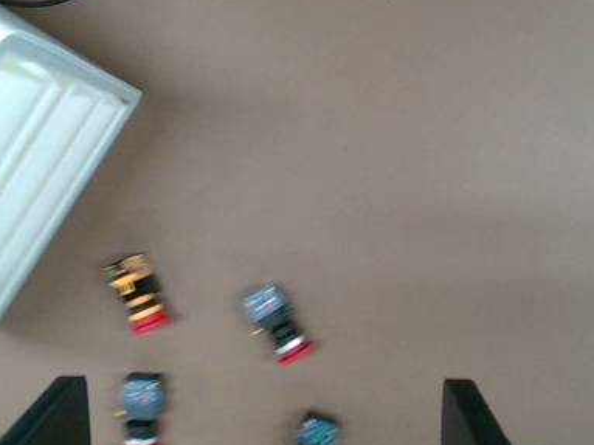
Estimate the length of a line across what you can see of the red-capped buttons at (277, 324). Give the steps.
True span ≈ 8.1 cm
Edge pixels: (258, 288), (296, 359)
Span in the image = √((296 − 258)² + (359 − 288)²) = 81 px
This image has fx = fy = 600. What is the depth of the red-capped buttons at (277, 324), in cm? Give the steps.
Distance = focal length × true span / span in the image = 600 × 8.1 / 81 = 60.0 cm
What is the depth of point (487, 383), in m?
0.628
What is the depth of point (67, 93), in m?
0.453
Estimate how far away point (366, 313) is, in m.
0.625
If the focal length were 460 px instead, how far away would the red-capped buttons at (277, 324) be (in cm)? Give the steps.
Distance = focal length × true span / span in the image = 460 × 8.1 / 81 = 46.0 cm
